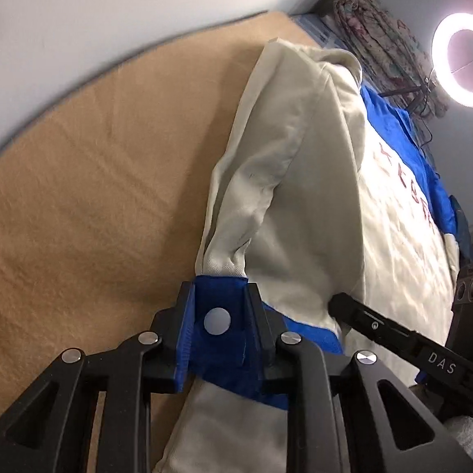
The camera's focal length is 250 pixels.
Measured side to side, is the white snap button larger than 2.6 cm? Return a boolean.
False
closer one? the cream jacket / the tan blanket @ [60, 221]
The tan blanket.
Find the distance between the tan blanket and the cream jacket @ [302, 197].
15.9 cm.
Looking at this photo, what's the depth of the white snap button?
11.3 cm.
